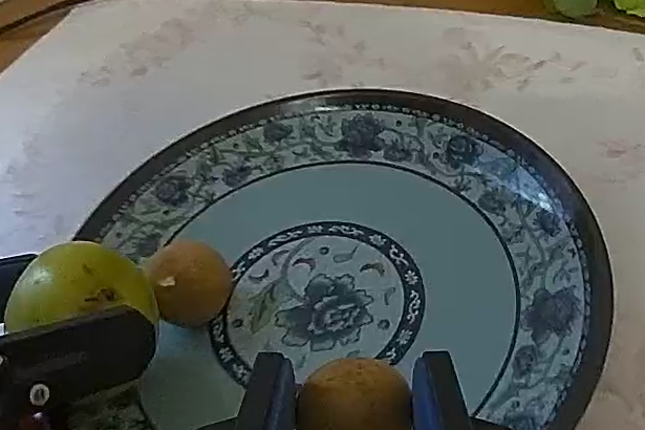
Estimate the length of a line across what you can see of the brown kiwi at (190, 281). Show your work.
Actual size ≈ 2.7 cm
Edge pixels: (175, 240), (206, 323)
Apparent size = √((206 - 175)² + (323 - 240)²) = 89 px
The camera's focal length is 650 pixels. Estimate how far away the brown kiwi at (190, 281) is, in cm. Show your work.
Distance = focal length · actual size / apparent size = 650 · 2.7 / 89 = 19.7 cm
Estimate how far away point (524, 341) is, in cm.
17.3
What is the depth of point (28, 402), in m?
0.116
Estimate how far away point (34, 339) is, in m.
0.124
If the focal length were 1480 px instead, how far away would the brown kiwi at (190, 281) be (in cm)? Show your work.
Distance = focal length · actual size / apparent size = 1480 · 2.7 / 89 = 44.9 cm
